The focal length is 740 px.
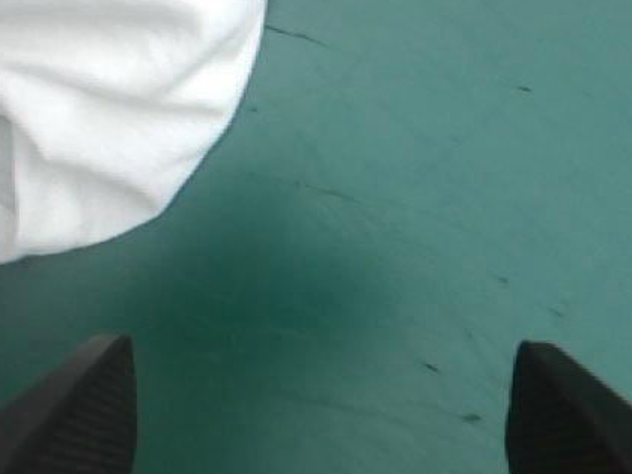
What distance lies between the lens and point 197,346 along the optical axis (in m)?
0.220

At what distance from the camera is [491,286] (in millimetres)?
227

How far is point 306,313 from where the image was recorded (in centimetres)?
22.3

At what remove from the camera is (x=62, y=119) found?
0.603ft

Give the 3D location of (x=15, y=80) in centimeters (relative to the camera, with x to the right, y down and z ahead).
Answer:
(-7.2, -3.8, 17.8)

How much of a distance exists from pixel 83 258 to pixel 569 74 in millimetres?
155

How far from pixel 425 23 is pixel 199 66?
7.3 centimetres

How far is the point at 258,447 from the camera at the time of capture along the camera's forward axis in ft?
0.733

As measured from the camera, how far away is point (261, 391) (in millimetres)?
223

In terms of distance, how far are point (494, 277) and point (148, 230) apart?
105 millimetres

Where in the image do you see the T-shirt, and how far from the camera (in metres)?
(62,36), 0.174 metres

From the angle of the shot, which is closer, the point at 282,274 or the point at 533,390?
the point at 533,390

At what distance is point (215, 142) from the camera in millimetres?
216

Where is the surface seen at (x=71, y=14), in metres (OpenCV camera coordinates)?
(-0.056, -0.051, 0.169)

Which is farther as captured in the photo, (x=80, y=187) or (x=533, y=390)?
(x=80, y=187)

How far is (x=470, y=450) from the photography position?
0.751 ft

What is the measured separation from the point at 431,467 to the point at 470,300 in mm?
51
